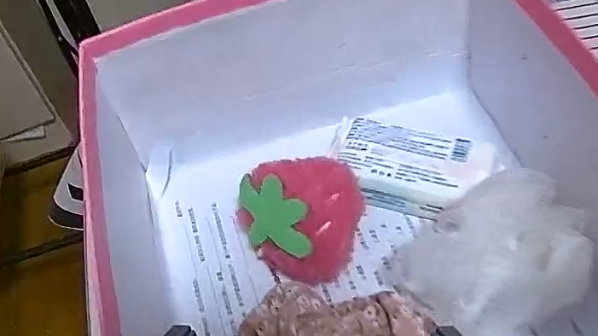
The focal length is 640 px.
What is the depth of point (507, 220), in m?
0.254
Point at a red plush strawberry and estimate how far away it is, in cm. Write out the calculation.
Pixel: (299, 213)
Endpoints: (239, 200), (355, 230)
Apparent size = √((355 - 239)² + (230 - 200)²) = 120 px
Actual size ≈ 5.7 cm
Distance from the camera = focal length × actual size / apparent size = 640 × 5.7 / 120 = 30.4 cm
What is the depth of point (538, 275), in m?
0.242
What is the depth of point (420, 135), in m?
0.326
